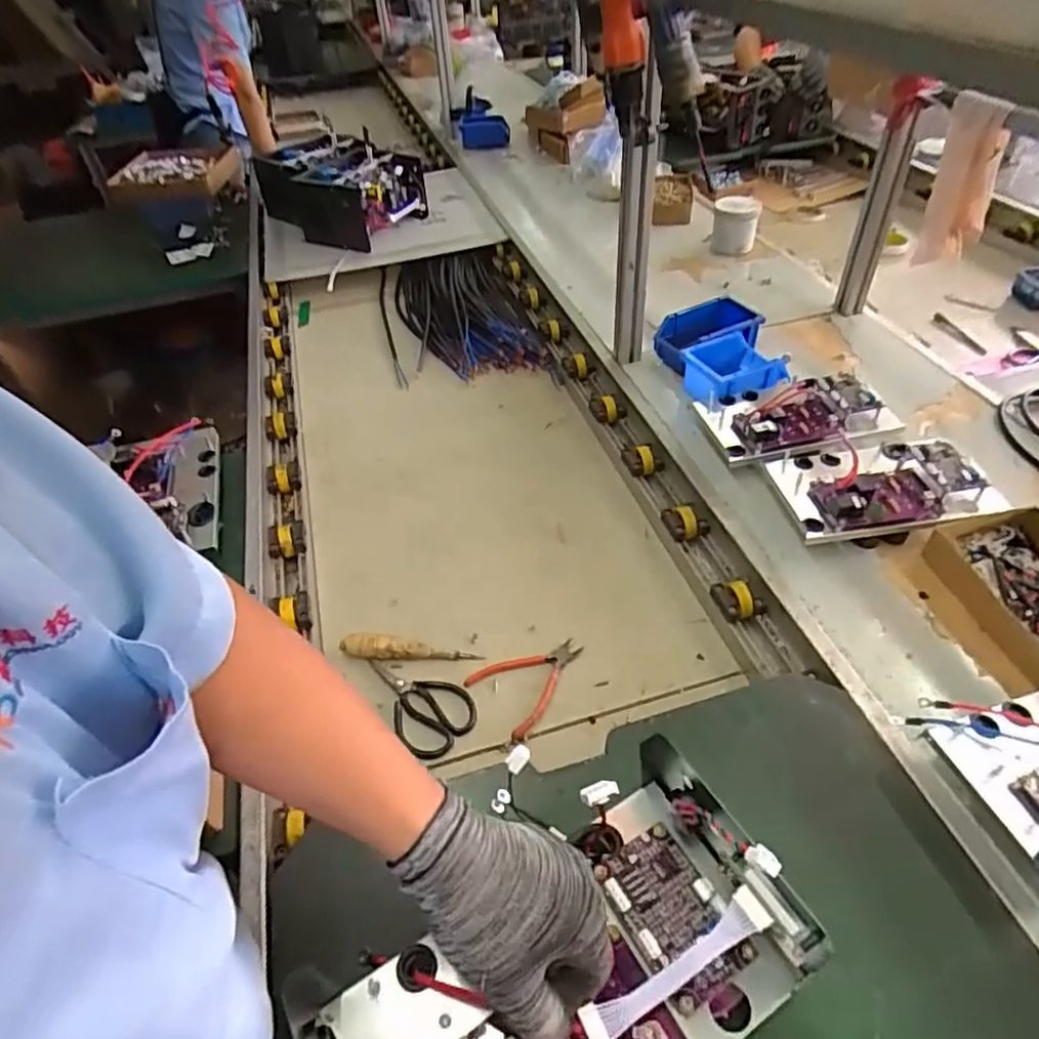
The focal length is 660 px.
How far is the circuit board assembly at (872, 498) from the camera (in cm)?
86.7
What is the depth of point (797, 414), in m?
0.93
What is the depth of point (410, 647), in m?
0.84
